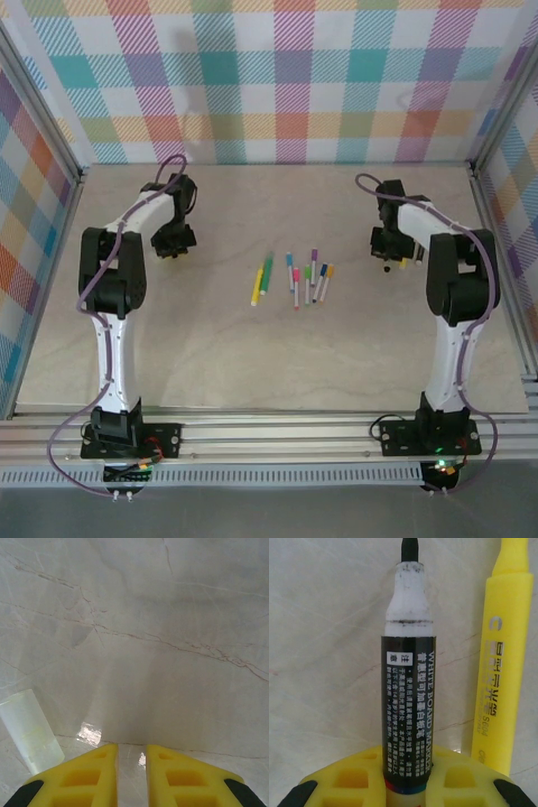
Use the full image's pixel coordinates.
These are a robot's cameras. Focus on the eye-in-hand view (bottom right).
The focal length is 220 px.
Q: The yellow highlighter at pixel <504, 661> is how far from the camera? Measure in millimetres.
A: Its depth is about 76 millimetres.
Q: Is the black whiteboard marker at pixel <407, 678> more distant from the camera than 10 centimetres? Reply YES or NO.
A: NO
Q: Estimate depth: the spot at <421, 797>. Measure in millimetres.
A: It's about 64 millimetres away.
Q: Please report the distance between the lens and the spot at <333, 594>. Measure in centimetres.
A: Roughly 7.8 centimetres from the viewpoint.
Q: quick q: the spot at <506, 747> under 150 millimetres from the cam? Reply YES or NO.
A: YES
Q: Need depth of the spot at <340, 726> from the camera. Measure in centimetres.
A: Somewhere near 9.0 centimetres.
